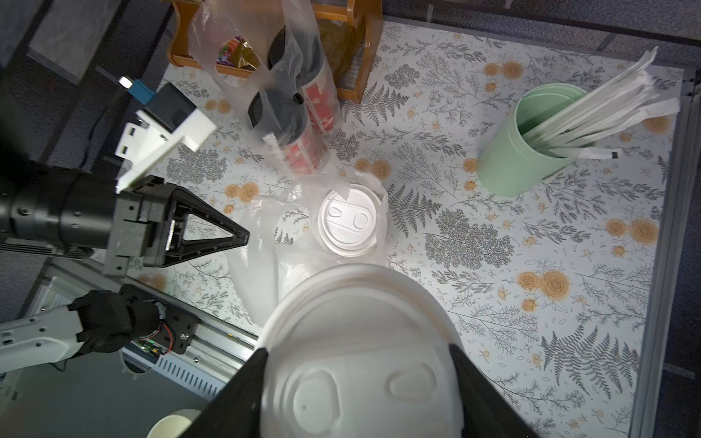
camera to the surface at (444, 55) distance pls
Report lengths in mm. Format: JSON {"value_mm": 534}
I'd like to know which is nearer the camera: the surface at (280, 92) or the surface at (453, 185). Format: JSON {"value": "surface at (280, 92)"}
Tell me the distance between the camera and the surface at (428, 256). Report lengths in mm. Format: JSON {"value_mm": 463}
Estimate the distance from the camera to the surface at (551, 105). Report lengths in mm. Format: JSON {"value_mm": 355}
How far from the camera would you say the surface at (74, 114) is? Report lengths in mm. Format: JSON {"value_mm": 534}
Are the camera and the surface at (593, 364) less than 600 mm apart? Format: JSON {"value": true}
